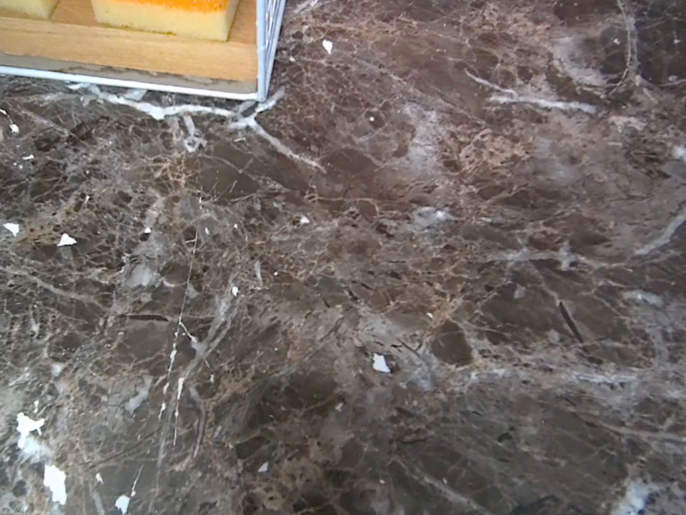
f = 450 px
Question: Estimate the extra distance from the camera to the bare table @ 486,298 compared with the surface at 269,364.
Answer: It's 1.2 in deeper.

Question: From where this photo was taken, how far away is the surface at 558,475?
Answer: The camera is 7.6 in from the surface at 558,475.

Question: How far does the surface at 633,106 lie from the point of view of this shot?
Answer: 10.5 in.

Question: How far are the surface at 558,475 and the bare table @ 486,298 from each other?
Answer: That's roughly 2.6 in.

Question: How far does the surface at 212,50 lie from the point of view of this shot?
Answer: About 8.8 in.

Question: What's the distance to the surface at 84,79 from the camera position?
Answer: The depth is 8.7 in.

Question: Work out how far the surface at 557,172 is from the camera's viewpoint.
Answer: About 9.7 in from the camera.

